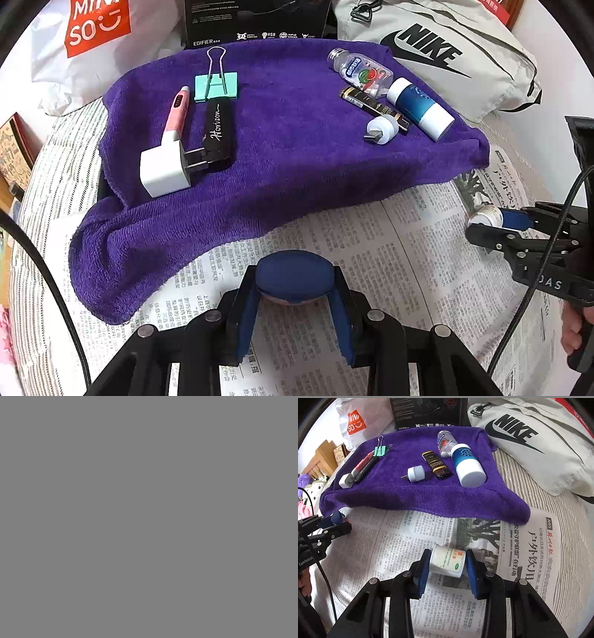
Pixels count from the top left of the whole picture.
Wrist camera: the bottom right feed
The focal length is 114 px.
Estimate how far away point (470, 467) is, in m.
0.13
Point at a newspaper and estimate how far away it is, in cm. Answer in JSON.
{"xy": [409, 531], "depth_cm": 13.7}
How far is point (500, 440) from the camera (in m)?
0.18
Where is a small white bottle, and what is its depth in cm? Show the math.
Location: (447, 561)
Edges: (430, 558), (464, 565)
Span in pixels = sqrt((464 - 430)^2 + (565 - 558)^2) = 35 px
Actual span ≈ 3.2 cm
Depth = focal length * actual span / span in pixels = 114 * 3.2 / 35 = 10.4 cm
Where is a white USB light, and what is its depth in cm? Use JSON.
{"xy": [415, 474], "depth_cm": 14.6}
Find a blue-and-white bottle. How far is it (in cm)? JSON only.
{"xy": [467, 466], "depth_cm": 13.0}
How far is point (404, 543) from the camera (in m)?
0.13
